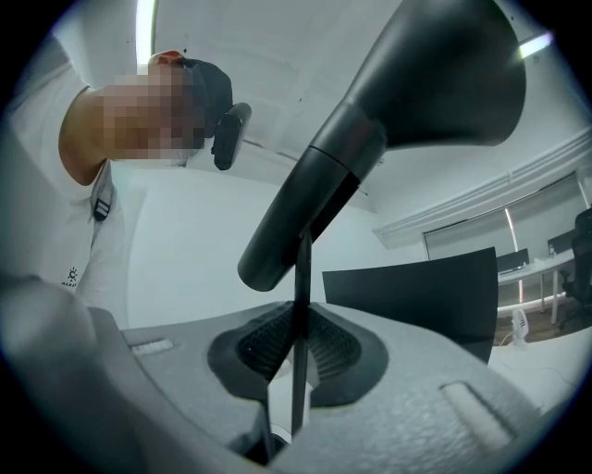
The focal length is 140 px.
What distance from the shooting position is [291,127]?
7.028 ft

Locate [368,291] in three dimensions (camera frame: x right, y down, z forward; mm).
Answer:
(250, 198, 443)

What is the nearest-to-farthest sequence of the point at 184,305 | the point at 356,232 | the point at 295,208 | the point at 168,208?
1. the point at 295,208
2. the point at 184,305
3. the point at 168,208
4. the point at 356,232

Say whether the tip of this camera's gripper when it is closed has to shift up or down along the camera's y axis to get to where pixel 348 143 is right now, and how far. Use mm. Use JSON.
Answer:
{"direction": "up", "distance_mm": 133}

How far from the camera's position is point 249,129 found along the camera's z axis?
216.2 cm

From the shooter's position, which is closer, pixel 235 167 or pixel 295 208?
pixel 295 208

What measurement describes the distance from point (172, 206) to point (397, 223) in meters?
3.78

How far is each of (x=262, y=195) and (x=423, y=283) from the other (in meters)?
1.96

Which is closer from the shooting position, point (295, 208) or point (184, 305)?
point (295, 208)

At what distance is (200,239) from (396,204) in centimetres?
373.9

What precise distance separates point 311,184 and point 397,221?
3152mm

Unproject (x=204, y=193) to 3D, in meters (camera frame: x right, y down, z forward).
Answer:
(-1.181, -0.536, 1.548)

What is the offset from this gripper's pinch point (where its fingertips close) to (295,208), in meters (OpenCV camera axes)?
(0.005, -0.076, 0.013)

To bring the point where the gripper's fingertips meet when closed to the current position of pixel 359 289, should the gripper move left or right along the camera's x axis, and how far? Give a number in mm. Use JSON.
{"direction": "right", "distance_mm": 236}

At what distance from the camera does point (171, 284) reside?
3.622 feet

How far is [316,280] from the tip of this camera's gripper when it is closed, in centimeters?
191.4

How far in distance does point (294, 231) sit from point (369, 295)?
0.46 m

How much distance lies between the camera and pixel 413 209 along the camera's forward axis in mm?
2480

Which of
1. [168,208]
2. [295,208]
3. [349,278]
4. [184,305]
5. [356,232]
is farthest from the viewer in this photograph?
[356,232]

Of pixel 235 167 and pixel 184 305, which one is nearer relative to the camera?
pixel 184 305

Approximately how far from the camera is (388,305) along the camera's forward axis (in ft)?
1.23

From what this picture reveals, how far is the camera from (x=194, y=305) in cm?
115.4

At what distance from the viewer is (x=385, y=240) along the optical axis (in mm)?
3115

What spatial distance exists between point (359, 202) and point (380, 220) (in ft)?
2.30

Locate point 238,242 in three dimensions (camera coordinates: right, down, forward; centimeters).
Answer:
(-70.3, 8.2, 157.2)

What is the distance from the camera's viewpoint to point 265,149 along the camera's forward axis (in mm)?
2419

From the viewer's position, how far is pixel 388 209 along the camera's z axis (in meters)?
2.98
